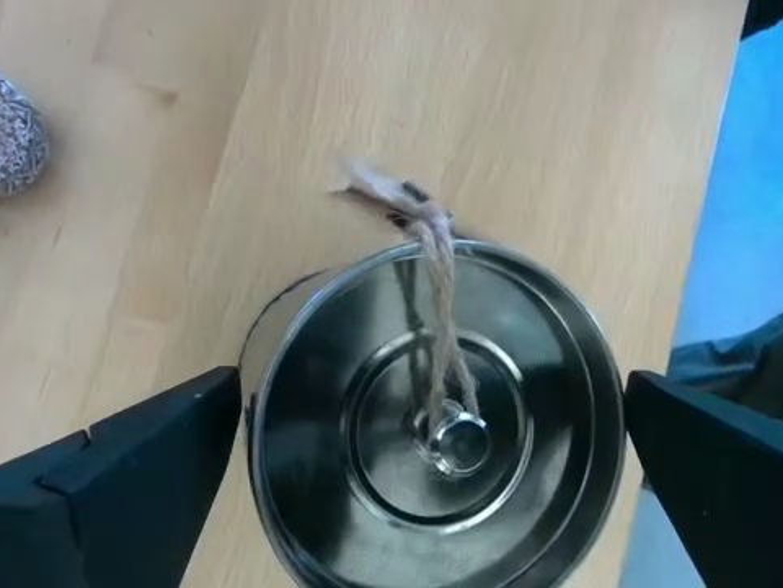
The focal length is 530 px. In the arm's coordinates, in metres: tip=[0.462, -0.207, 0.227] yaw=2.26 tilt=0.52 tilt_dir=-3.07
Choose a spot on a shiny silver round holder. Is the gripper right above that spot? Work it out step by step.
Shiny silver round holder: pixel (436, 427)
Going straight down, the gripper lands at: (430, 391)
Gap right in the picture ~ -0.002 m
Gap up in the picture ~ -0.006 m
Picture right, in the arm's axes = (cos(yaw), sin(yaw)) = (cos(2.26), sin(2.26)) = (-0.636, 0.772)
Picture up, in the arm's axes = (-sin(yaw), cos(yaw)) = (-0.772, -0.636)
Move = gap right * picture right + gap up * picture up = -0.002 * (-0.636, 0.772) + (-0.006) * (-0.772, -0.636) = (0.006, 0.002) m
Goal = tip + move = (0.462, -0.207) + (0.006, 0.002) = (0.468, -0.205) m
Length of the move = sqrt(0.006**2 + 0.002**2) = 0.006 m
Lined up (within 0.02 m)? 0.006 < 0.02, so yes
